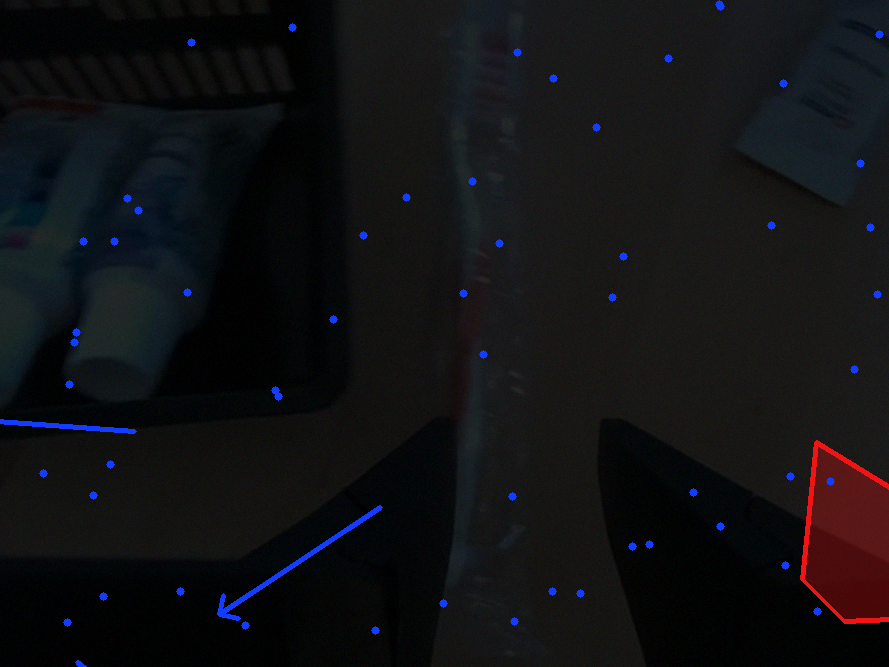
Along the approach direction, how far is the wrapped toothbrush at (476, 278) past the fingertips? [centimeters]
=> Around 6.3cm
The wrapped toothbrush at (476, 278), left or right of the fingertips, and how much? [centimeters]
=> Left 0.9cm
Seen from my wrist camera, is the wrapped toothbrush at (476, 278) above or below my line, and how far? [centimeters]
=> Up 1.5cm
